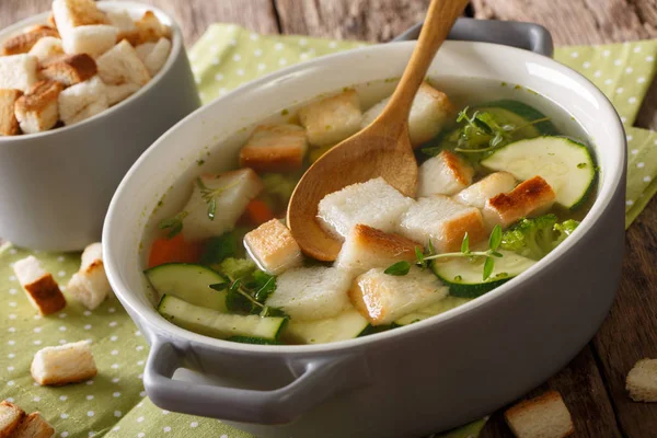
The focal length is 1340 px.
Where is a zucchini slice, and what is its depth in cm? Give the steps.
Location: (219, 321)
Edge pixels: (158, 310), (278, 332)
Apparent size = √((278 - 158)² + (332 - 310)²) = 122 px
Real size ≈ 3.8 cm
Depth = focal length · real size / apparent size = 1340 · 3.8 / 122 = 41.7 cm
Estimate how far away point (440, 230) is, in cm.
42.9
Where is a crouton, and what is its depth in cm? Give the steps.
Location: (394, 294)
Edge pixels: (350, 299), (446, 287)
Apparent size = √((446 - 350)² + (299 - 287)²) = 97 px
Real size ≈ 2.9 cm
Depth = focal length · real size / apparent size = 1340 · 2.9 / 97 = 40.1 cm
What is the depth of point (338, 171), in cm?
47.6
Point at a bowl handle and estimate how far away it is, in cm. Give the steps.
Location: (249, 400)
Edge pixels: (146, 389), (367, 380)
Apparent size = √((367 - 146)² + (389 - 380)²) = 221 px
Real size ≈ 6.0 cm
Depth = focal length · real size / apparent size = 1340 · 6.0 / 221 = 36.4 cm
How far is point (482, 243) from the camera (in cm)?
43.2
